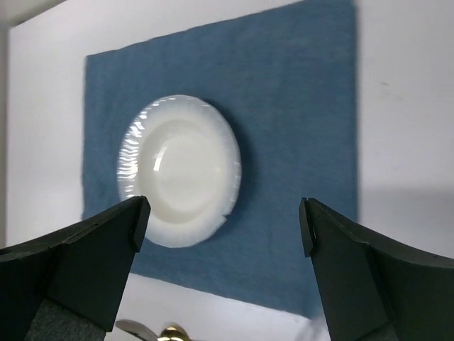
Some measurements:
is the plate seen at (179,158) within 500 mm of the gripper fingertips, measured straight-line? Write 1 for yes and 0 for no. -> 1
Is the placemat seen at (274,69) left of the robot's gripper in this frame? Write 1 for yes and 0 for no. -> 0
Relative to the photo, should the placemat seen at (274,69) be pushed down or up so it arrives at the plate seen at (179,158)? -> down
